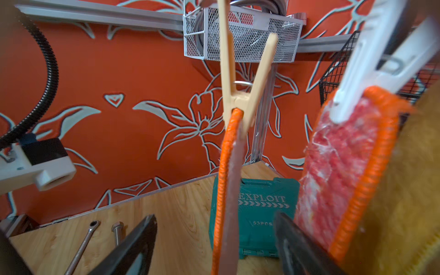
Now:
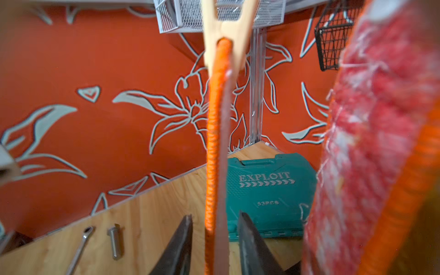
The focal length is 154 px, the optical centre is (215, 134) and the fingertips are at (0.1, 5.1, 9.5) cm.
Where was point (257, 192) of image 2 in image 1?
[254, 211]
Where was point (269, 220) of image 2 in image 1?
[262, 240]
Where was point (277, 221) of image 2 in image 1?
[269, 242]
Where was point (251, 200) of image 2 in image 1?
[248, 218]
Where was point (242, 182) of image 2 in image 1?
[241, 199]
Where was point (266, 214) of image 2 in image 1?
[260, 234]
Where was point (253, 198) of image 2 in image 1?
[250, 217]
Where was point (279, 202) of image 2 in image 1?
[272, 224]
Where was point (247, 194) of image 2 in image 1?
[244, 212]
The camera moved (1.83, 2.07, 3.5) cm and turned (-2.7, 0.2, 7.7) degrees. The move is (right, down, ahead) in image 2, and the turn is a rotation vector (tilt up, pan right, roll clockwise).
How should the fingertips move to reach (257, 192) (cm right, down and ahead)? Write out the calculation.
Match in image 1: (254, 211)
Lens distortion: small
Corrected for the turn = (254, 211) rotated by (2.7, -0.2, -7.7) degrees = (262, 196)
Shift in x = 262 − 257 = 5 px, too small to triangulate
Depth ≈ 31.8 cm
Right of the camera ≈ 8.8 cm
Down from the camera ≈ 11.2 cm
Offset = (right, down, depth) − fingertips = (8.8, 11.2, 31.8) − (0.1, 5.1, 9.5) = (8.7, 6.1, 22.3) cm
Would closing now pinch that exact spot? no
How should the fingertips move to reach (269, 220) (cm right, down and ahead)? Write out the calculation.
Match in image 1: (262, 240)
Lens distortion: small
Corrected for the turn = (262, 240) rotated by (2.7, -0.2, -7.7) degrees = (273, 223)
Shift in x = 273 − 269 = 4 px, too small to triangulate
Depth ≈ 27.0 cm
Right of the camera ≈ 9.5 cm
Down from the camera ≈ 14.1 cm
Offset = (right, down, depth) − fingertips = (9.5, 14.1, 27.0) − (0.1, 5.1, 9.5) = (9.4, 9.0, 17.5) cm
Would closing now pinch that exact spot? no
